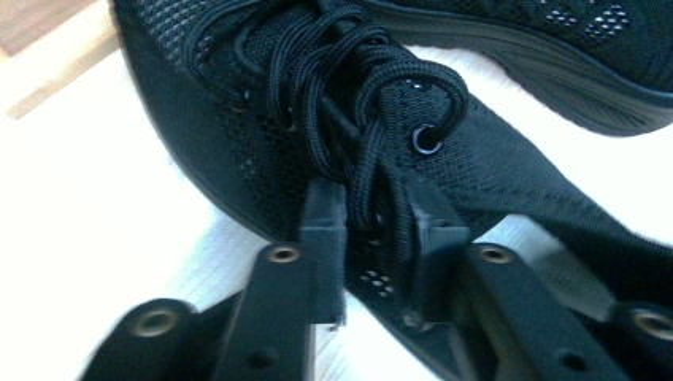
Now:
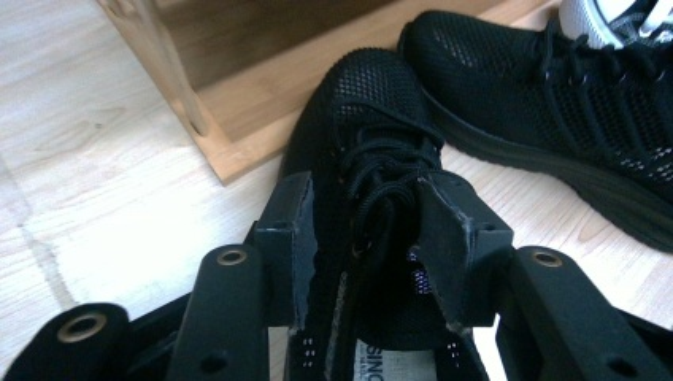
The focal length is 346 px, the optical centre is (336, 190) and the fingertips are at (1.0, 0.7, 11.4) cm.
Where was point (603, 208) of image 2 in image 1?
[535, 87]
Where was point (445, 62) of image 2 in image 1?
out of view
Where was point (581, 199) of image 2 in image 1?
[510, 78]
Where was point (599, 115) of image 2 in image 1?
out of view
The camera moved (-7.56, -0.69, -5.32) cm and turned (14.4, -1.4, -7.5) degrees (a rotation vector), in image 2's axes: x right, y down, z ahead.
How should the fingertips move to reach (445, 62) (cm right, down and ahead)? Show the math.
Same point in image 1: out of view, so can't triangulate
Depth: about 23.7 cm
Right of the camera = (x - centre x) * depth / focal length = (445 - 336) * 23.7 / 346 = 7.5 cm
Down from the camera = (y - centre y) * depth / focal length = (62 - 190) * 23.7 / 346 = -8.8 cm
From the fingertips = (right, down, depth) - fingertips = (7.5, -8.8, 23.7) - (1.0, 0.7, 11.4) = (6.5, -9.5, 12.3) cm
Would the fingertips close on that exact spot? no
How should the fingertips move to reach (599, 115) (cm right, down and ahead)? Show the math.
Same point in image 1: out of view, so can't triangulate
Depth: about 20.5 cm
Right of the camera: about 15.7 cm
Down from the camera: about -4.6 cm
From the fingertips = (right, down, depth) - fingertips = (15.7, -4.6, 20.5) - (1.0, 0.7, 11.4) = (14.7, -5.3, 9.1) cm
Would the fingertips close on that exact spot? no
